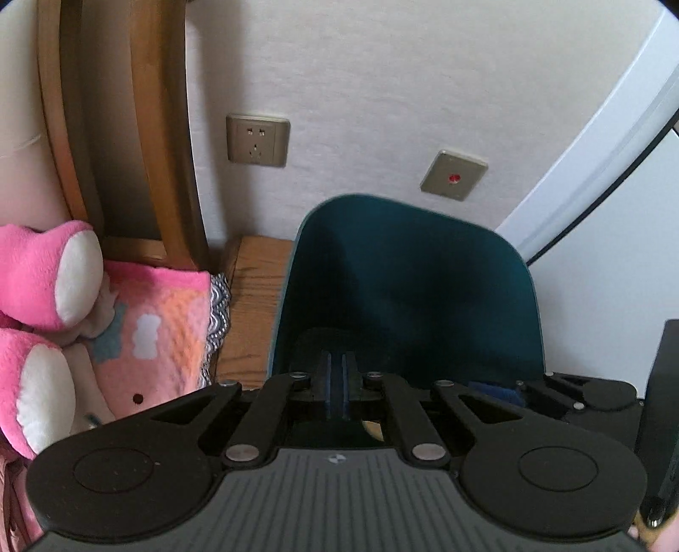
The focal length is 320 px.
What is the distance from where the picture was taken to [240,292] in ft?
1.649

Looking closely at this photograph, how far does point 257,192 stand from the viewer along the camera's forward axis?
478mm

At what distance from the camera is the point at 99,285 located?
33.7 cm

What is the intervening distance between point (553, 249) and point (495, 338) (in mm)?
276

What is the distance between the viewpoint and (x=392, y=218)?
28.3 cm

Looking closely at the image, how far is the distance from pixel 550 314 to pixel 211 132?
0.587 metres

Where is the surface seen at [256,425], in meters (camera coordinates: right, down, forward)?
(-0.019, 0.034, 0.069)

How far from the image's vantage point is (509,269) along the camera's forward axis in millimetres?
284

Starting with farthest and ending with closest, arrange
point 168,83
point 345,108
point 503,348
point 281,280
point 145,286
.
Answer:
point 281,280
point 145,286
point 345,108
point 503,348
point 168,83

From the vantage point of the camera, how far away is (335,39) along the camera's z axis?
0.881 feet

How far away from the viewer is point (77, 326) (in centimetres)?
33.9

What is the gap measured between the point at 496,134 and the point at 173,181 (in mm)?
410

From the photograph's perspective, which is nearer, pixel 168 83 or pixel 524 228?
pixel 168 83

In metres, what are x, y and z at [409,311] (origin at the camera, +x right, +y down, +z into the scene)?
(0.091, 0.036, 0.402)

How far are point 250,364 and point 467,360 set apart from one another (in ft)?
0.994

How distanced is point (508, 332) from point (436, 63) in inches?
11.85

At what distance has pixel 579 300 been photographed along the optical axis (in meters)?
0.386

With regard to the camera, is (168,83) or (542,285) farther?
(542,285)

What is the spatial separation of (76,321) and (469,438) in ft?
1.415

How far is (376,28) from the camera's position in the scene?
0.255 metres

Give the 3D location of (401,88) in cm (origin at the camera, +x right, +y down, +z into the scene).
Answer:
(7.3, -22.8, 32.1)

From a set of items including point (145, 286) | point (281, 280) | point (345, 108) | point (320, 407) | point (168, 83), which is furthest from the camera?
point (281, 280)
